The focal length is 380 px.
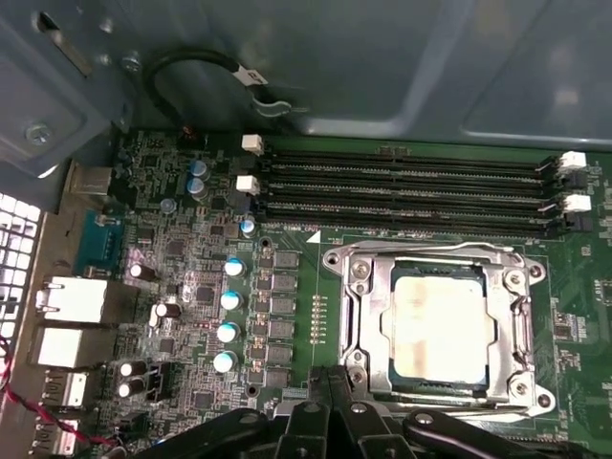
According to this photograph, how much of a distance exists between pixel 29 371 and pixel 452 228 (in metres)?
0.187

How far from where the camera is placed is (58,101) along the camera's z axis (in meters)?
0.121

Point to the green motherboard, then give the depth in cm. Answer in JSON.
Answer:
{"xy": [182, 250], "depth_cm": 18.1}

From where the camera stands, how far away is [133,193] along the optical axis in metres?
0.186

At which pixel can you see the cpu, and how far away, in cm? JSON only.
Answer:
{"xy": [435, 324], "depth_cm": 16.3}

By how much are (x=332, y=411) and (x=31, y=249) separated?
0.125m

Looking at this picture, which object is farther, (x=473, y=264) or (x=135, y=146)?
(x=135, y=146)

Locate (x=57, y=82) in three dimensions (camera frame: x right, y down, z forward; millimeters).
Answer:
(-77, -47, 117)

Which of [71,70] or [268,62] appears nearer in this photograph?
[71,70]

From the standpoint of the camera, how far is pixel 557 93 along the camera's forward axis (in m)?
0.150

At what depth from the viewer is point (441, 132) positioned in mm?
184

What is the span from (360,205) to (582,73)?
0.323ft

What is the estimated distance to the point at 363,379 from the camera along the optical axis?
16.0 centimetres

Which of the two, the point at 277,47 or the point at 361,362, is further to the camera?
the point at 361,362

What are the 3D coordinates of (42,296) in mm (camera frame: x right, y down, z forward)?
(-102, 25, 147)

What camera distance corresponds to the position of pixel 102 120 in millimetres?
141

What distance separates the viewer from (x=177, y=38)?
0.135 meters

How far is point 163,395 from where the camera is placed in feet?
0.530

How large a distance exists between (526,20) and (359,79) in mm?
60
